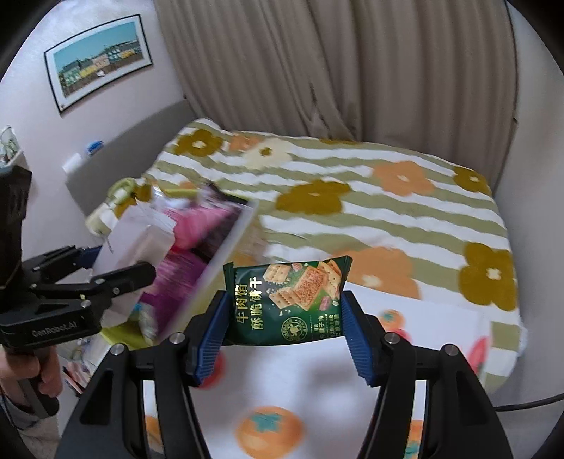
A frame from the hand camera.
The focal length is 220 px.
Operator: If I'm looking through this camera, how far away is pixel <269, 288>? (in cm) Reply in plain English.
Robot: The distance from the camera to pixel <269, 288> comes out to 11.6 cm.
Operator: Which has more distance from the camera: pixel <324, 221> or pixel <208, 179>? Reply in plain English.
Robot: Between pixel <208, 179> and pixel <324, 221>, the more distant from the lens is pixel <208, 179>.
Operator: Of pixel <371, 206> and pixel <272, 329>, which lies nearer to the camera? Reply in plain English.
Robot: Between pixel <371, 206> and pixel <272, 329>, the lens is nearest to pixel <272, 329>.
Operator: Depth of pixel <172, 75> from the viewer? (in cm) Reply in plain English.
Robot: The distance from the camera to pixel <172, 75> comes out to 113.2 cm.
Operator: So how far away from us is pixel <448, 242> in this picture? (in cm) Reply in plain English.
Robot: The image puts pixel <448, 242> at a depth of 54.6 cm.
